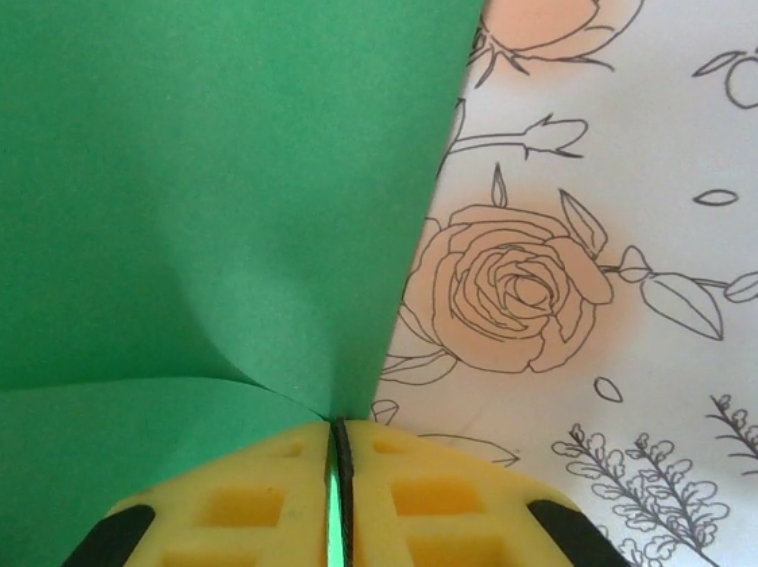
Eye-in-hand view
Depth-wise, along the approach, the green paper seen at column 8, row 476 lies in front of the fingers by 0.7 cm.
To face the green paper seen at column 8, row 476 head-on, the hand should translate 6.7 cm to the left and 1.6 cm down.
